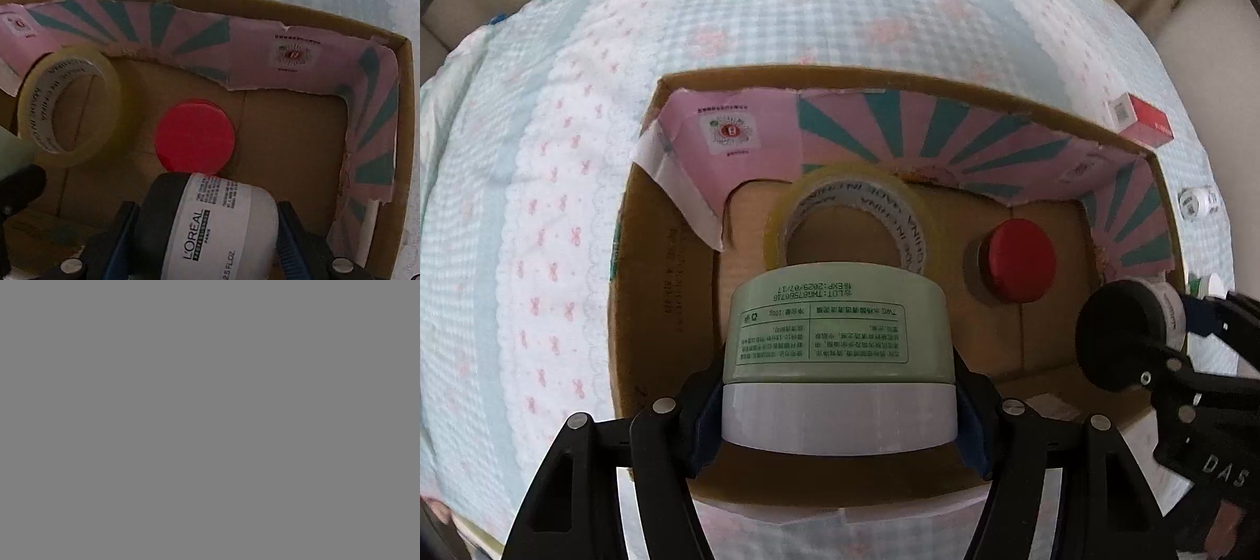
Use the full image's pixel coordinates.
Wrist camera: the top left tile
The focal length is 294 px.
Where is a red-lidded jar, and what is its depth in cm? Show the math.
Position in the image: (194, 134)
Edge pixels: (154, 132), (235, 140)
Size in the image = √((235 - 154)² + (140 - 132)²) = 81 px
Physical size ≈ 5.3 cm
Distance from the camera = focal length × physical size / size in the image = 294 × 5.3 / 81 = 19.2 cm
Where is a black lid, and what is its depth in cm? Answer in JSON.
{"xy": [154, 234], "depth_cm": 9.4}
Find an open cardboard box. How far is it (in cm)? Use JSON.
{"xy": [407, 115], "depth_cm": 11.6}
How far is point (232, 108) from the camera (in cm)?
22.0
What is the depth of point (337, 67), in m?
0.166
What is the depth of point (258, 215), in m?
0.099
